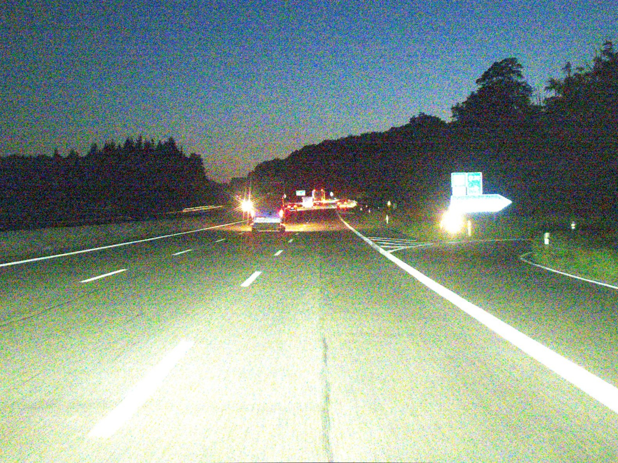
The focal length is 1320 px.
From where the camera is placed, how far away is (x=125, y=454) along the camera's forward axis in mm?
8381

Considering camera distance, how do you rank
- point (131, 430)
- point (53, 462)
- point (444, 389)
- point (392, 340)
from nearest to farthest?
point (53, 462), point (131, 430), point (444, 389), point (392, 340)

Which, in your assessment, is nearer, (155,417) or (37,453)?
(37,453)

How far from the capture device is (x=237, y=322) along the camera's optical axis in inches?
714

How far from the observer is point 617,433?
30.2 ft

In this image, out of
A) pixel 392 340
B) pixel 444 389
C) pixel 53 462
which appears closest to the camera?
pixel 53 462

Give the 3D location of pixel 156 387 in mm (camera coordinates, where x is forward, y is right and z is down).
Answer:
(11436, -1314, 1341)

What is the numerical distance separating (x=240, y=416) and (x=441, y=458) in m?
2.17

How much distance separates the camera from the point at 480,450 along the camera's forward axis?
27.8ft

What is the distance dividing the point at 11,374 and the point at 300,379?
269cm

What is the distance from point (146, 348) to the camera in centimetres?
1463

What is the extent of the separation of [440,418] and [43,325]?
350 inches

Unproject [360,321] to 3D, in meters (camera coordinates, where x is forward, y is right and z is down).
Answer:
(18.29, 0.71, 1.24)

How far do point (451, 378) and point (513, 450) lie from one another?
3555mm

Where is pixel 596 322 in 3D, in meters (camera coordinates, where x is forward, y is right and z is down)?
(18.55, 4.03, 1.27)

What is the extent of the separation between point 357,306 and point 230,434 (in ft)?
39.4

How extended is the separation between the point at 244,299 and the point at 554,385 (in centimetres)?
1148

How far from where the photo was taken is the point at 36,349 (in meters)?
14.5

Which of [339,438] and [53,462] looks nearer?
[53,462]

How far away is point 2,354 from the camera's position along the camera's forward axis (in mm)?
13908

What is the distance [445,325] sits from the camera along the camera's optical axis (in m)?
17.7

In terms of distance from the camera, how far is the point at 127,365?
43.1 feet

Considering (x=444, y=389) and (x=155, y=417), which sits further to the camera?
(x=444, y=389)
